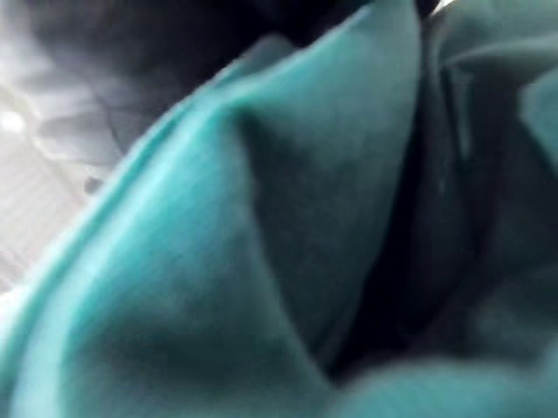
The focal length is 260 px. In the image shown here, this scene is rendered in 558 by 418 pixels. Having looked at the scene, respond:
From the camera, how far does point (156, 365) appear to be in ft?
0.26

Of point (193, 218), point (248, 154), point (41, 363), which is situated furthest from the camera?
point (193, 218)

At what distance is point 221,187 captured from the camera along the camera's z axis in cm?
8.5

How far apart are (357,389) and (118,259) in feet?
0.18

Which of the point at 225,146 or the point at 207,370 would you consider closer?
the point at 225,146

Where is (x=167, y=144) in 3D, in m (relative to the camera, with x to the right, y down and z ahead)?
(-0.022, -0.016, 0.056)

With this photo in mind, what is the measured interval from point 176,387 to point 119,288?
3.0 cm

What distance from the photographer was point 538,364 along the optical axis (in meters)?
0.05

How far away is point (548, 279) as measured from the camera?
2.42 inches

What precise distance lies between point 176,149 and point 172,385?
5.9 centimetres

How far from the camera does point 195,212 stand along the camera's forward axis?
86 millimetres

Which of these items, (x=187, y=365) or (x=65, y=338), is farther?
(x=187, y=365)

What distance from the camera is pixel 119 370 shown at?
0.06 m

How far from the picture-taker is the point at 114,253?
0.06m

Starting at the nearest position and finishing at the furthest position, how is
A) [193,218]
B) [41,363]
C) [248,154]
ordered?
[41,363], [248,154], [193,218]

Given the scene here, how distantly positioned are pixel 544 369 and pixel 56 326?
0.09m

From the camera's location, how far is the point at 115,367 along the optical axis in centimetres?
6.3

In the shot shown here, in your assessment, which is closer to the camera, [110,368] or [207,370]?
[110,368]

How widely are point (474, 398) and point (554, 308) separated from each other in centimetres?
3.1

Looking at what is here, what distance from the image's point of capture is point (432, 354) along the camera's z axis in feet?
0.23

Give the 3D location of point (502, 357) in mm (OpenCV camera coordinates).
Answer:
(75, 45, 84)

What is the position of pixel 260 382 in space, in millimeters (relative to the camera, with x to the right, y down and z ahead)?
(-3, 49, 80)
